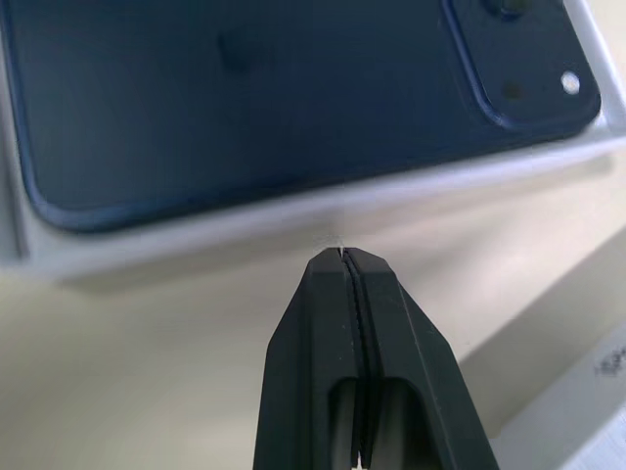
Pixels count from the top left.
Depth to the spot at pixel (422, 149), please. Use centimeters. 10.2
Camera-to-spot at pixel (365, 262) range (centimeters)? 8.2
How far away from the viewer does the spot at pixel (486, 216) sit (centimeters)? 12.9
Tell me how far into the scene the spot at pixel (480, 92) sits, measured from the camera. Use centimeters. 10.9
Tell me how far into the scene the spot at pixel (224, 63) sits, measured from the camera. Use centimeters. 9.2
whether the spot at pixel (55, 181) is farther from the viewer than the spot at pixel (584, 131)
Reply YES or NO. NO
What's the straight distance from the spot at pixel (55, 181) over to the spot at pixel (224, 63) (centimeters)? 4.7
